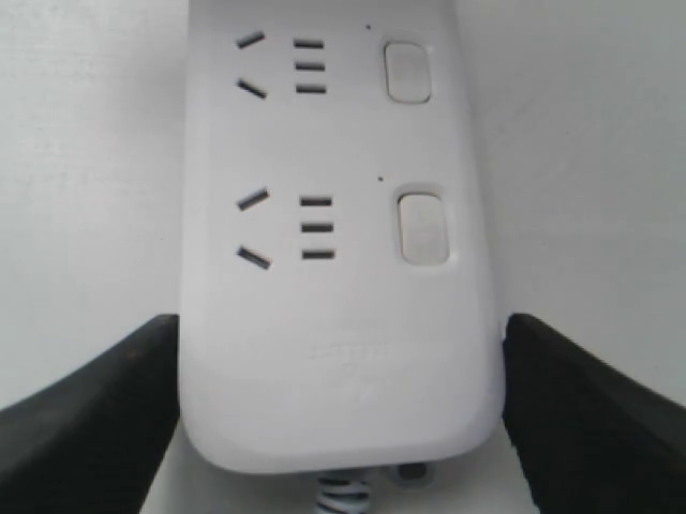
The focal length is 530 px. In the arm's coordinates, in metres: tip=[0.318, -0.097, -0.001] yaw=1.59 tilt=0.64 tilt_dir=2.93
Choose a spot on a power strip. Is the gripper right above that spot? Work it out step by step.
Power strip: at (341, 342)
Going straight down, the gripper lands at: (348, 373)
Offset right in the image: about -0.003 m
Offset up in the image: about 0.007 m
Image right, in the arm's axes = (cos(yaw), sin(yaw)) = (cos(1.59), sin(1.59)) = (-0.019, 1.000)
Image up, in the arm's axes = (-sin(yaw), cos(yaw)) = (-1.000, -0.019)
Move = offset right * image right + offset up * image up = -0.003 * (-0.019, 1.000) + 0.007 * (-1.000, -0.019) = (-0.007, -0.003) m
Goal = tip + move = (0.318, -0.097) + (-0.007, -0.003) = (0.311, -0.100) m
Distance to move = sqrt((-0.007)^2 + (-0.003)^2) = 0.008 m
Lined up (within 0.02 m)? 0.008 < 0.02, so yes
